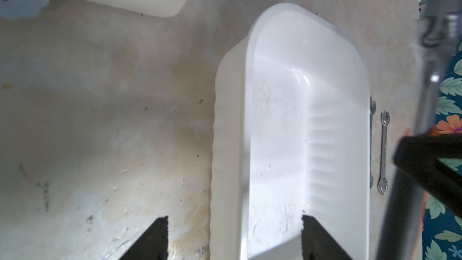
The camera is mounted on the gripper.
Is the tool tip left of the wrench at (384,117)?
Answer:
yes
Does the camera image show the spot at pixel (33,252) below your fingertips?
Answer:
yes
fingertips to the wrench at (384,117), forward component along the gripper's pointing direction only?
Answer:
28.1 cm
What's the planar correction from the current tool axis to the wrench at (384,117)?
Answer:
29.0 cm to the right / 8.8 cm down
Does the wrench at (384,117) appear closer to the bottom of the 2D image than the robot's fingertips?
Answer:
no
